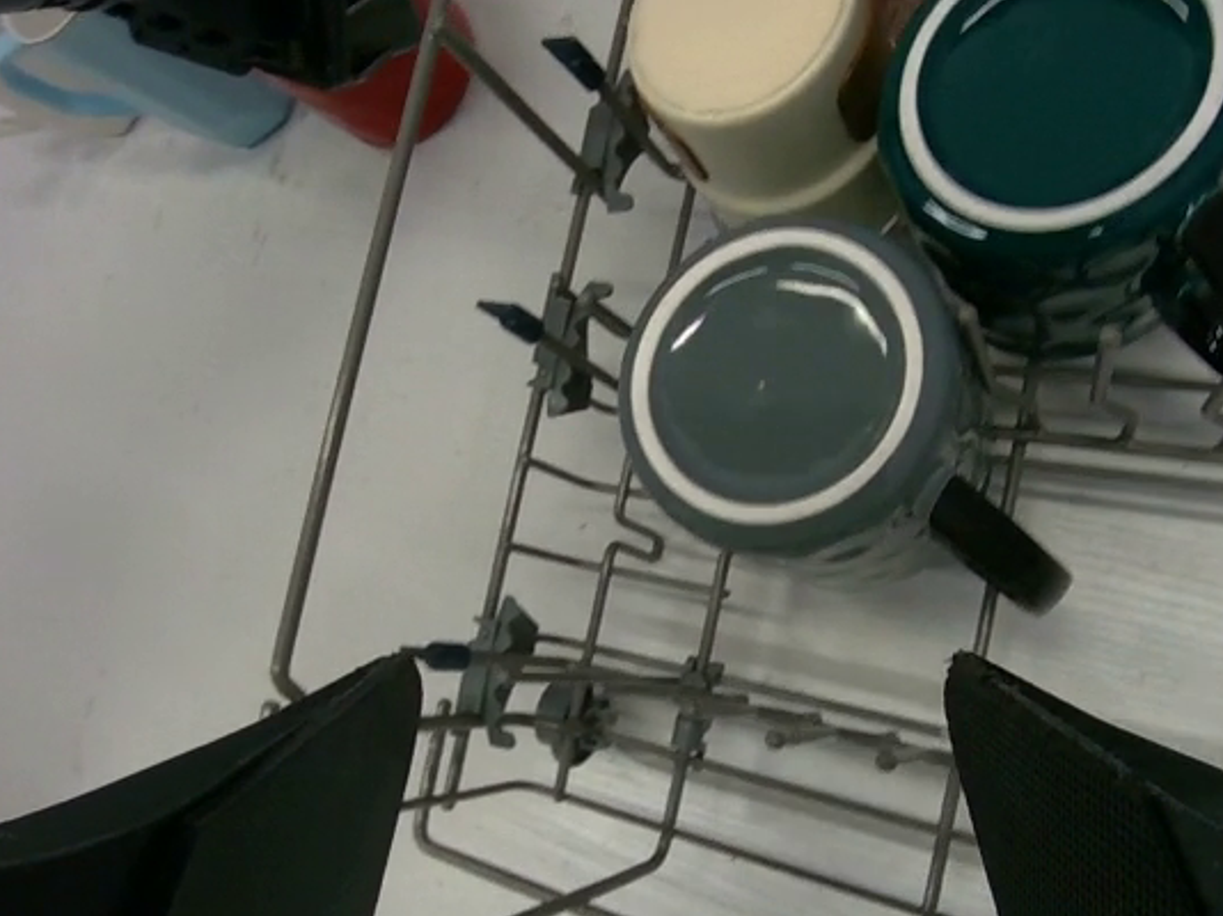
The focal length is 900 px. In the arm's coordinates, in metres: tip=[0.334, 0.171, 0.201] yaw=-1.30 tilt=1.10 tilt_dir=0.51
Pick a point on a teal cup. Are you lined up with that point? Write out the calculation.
Teal cup: pixel (1070, 99)
Going straight down, the gripper lands at: (906, 684)
Error right in the picture ~ 0.067 m
Error up in the picture ~ 0.124 m
Picture right, in the arm's axes = (cos(yaw), sin(yaw)) = (cos(-1.30), sin(-1.30)) = (0.267, -0.964)
Picture up, in the arm's axes = (-sin(yaw), cos(yaw)) = (0.964, 0.267)
Move = error right * picture right + error up * picture up = 0.067 * (0.267, -0.964) + 0.124 * (0.964, 0.267) = (0.137, -0.031) m
New position = tip + move = (0.334, 0.171) + (0.137, -0.031) = (0.471, 0.140) m
Length of the move = sqrt(0.137**2 + (-0.031)**2) = 0.140 m
Lined up (within 0.02 m)? 0.140 >= 0.02, so no
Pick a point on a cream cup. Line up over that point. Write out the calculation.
Cream cup: pixel (745, 67)
Going straight down, the gripper lands at: (906, 684)
Error right in the picture ~ -0.008 m
Error up in the picture ~ 0.153 m
Picture right, in the arm's axes = (cos(yaw), sin(yaw)) = (cos(-1.30), sin(-1.30)) = (0.267, -0.964)
Picture up, in the arm's axes = (-sin(yaw), cos(yaw)) = (0.964, 0.267)
Move = error right * picture right + error up * picture up = -0.008 * (0.267, -0.964) + 0.153 * (0.964, 0.267) = (0.145, 0.049) m
New position = tip + move = (0.334, 0.171) + (0.145, 0.049) = (0.479, 0.220) m
Length of the move = sqrt(0.145**2 + 0.049**2) = 0.153 m
Lined up to begin with (within 0.02 m)? 0.153 >= 0.02, so no
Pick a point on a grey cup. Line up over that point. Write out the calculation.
Grey cup: pixel (777, 411)
Going straight down, the gripper lands at: (906, 684)
Error right in the picture ~ -0.001 m
Error up in the picture ~ 0.059 m
Picture right, in the arm's axes = (cos(yaw), sin(yaw)) = (cos(-1.30), sin(-1.30)) = (0.267, -0.964)
Picture up, in the arm's axes = (-sin(yaw), cos(yaw)) = (0.964, 0.267)
Move = error right * picture right + error up * picture up = -0.001 * (0.267, -0.964) + 0.059 * (0.964, 0.267) = (0.057, 0.017) m
New position = tip + move = (0.334, 0.171) + (0.057, 0.017) = (0.391, 0.188) m
Length of the move = sqrt(0.057**2 + 0.017**2) = 0.059 m
Lined up to begin with (within 0.02 m)? 0.059 >= 0.02, so no
